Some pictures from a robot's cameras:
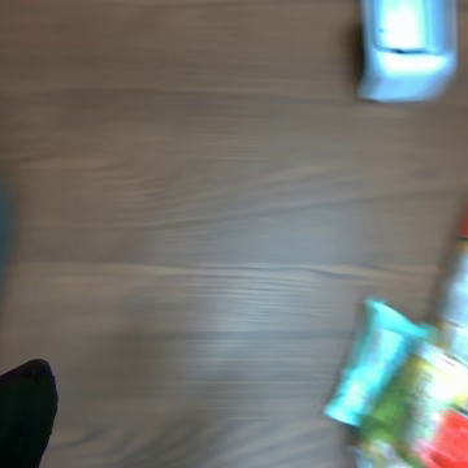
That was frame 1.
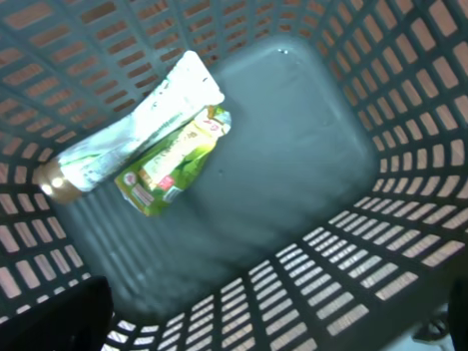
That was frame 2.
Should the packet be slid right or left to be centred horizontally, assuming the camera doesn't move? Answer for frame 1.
Left
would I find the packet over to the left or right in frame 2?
Left
